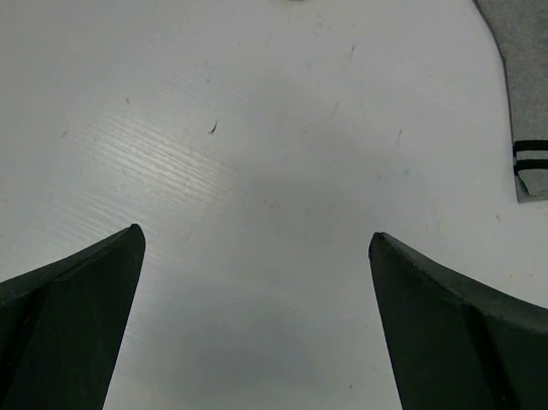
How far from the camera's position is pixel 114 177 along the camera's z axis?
300 mm

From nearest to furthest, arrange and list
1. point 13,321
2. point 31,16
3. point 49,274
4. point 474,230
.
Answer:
point 13,321 → point 49,274 → point 31,16 → point 474,230

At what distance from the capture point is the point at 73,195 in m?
0.293

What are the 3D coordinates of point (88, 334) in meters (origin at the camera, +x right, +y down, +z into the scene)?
(-0.050, 0.035, 0.107)

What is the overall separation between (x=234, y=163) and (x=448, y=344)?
0.254m

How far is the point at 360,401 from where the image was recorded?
0.334m

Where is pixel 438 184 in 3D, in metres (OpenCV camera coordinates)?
(0.151, -0.019, 0.361)

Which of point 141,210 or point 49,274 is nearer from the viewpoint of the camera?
point 49,274

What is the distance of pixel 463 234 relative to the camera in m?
0.364

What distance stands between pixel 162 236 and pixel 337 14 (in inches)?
9.67

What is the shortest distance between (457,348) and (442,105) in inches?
13.13

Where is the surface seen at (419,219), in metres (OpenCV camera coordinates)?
(0.130, 0.012, 0.355)

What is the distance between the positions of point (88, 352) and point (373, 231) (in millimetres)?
275

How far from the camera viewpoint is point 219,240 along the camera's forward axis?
315 millimetres

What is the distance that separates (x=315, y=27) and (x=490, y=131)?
19.6 centimetres

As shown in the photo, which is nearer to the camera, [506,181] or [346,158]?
[346,158]

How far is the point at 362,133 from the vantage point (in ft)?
1.139

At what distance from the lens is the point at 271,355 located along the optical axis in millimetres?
319

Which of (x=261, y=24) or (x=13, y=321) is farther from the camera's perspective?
(x=261, y=24)

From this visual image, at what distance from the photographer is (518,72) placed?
38.1 centimetres

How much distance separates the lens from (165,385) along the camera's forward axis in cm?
30.0

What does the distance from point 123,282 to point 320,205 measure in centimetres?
22.5

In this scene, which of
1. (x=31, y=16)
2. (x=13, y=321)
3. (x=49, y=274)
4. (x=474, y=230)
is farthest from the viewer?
(x=474, y=230)
